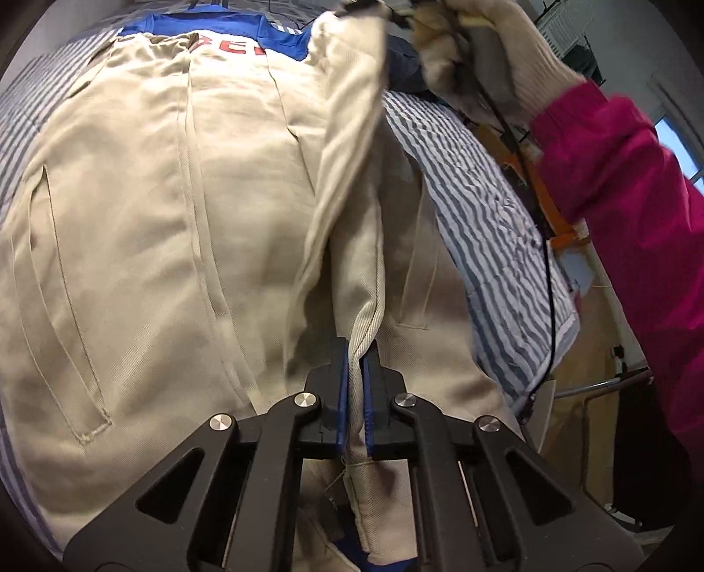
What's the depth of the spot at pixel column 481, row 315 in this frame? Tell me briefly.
I'd estimate 0.213 metres.
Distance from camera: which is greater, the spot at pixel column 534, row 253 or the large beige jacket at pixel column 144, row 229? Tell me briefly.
The spot at pixel column 534, row 253 is further away.
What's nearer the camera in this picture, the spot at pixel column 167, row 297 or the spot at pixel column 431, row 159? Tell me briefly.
The spot at pixel column 167, row 297, I think.
